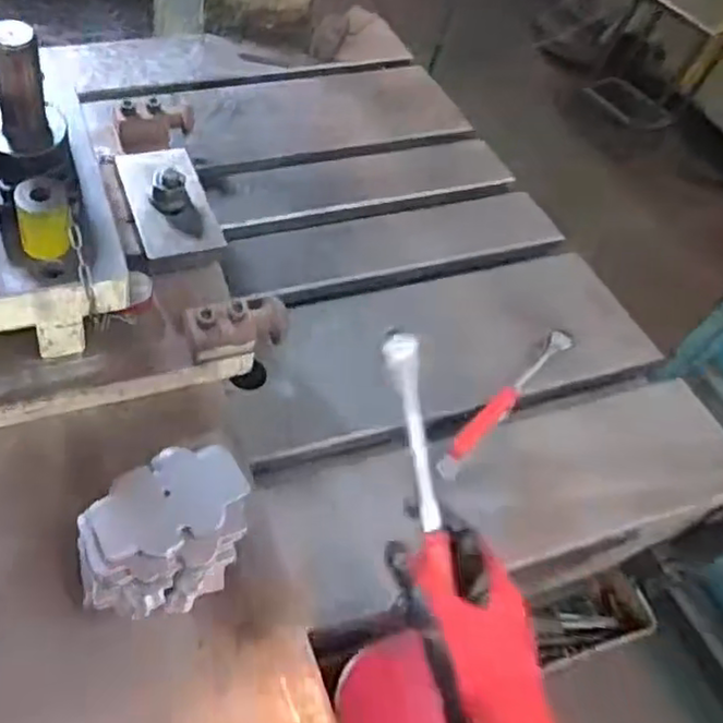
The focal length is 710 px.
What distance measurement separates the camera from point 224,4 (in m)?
1.03

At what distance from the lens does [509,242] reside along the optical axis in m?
0.91

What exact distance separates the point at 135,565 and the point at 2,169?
1.105ft

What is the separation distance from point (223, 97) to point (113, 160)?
27.1cm

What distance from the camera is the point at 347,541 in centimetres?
63.8

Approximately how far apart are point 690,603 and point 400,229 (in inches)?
70.12

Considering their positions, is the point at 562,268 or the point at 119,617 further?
the point at 562,268

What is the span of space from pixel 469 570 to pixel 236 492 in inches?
6.34

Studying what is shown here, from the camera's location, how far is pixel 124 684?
514mm

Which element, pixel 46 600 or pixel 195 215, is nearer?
pixel 46 600

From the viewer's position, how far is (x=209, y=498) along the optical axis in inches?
20.05

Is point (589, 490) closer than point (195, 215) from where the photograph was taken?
No

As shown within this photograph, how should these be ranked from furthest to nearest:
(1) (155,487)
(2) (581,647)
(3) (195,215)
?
(2) (581,647) → (3) (195,215) → (1) (155,487)

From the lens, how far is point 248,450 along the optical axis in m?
0.65

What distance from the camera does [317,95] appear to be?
3.280 ft

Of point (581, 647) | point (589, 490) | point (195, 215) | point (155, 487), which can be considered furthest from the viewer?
point (581, 647)

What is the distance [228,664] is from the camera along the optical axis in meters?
0.55

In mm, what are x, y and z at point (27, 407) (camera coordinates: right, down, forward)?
(-297, 41, 589)

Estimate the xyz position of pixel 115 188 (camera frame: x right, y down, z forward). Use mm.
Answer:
(-270, -189, 715)

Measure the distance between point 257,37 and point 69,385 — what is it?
74.4 centimetres

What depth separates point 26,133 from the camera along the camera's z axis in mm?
531

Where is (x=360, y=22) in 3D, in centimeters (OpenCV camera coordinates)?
(-0.6, -58.6, 117.4)

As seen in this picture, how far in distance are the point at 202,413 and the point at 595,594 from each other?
577mm
